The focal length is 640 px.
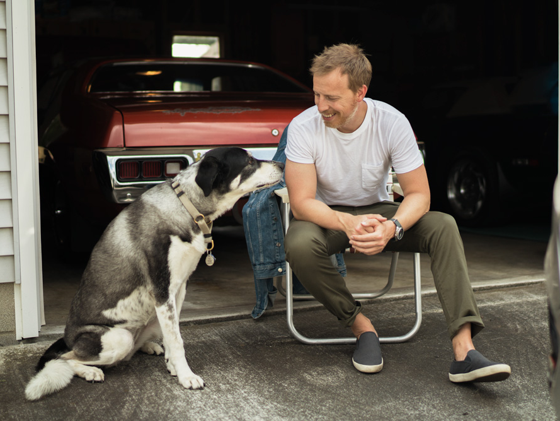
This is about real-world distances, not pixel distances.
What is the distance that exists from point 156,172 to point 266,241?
1.01 m

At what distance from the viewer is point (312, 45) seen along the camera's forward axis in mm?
12600

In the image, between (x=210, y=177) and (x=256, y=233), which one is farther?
(x=256, y=233)

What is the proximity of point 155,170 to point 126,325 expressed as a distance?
1408 millimetres

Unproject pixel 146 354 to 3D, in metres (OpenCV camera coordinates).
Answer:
(-0.68, 0.73, 3.22)

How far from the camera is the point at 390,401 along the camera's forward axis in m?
2.61

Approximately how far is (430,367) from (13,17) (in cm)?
266

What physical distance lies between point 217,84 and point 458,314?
10.9ft

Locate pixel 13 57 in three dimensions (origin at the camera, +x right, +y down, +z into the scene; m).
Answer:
(-1.35, -0.78, 3.21)

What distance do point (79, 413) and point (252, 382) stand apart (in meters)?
0.74

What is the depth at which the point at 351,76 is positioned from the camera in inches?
117

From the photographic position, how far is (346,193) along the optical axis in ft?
10.7

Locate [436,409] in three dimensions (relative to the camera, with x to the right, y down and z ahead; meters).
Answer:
(0.62, 0.78, 2.53)

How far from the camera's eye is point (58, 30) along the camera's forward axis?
11421mm

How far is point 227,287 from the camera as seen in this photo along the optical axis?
450cm

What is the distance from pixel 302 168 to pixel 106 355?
126 centimetres

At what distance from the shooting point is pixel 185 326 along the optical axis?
11.9ft

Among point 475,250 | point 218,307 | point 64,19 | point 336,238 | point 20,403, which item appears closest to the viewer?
point 20,403

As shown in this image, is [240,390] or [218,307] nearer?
[240,390]

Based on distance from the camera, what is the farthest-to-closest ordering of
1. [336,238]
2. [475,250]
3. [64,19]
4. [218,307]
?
[64,19], [475,250], [218,307], [336,238]

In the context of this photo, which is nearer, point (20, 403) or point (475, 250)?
point (20, 403)

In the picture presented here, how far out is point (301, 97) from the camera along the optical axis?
17.0ft

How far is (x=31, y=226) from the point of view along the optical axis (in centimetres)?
332
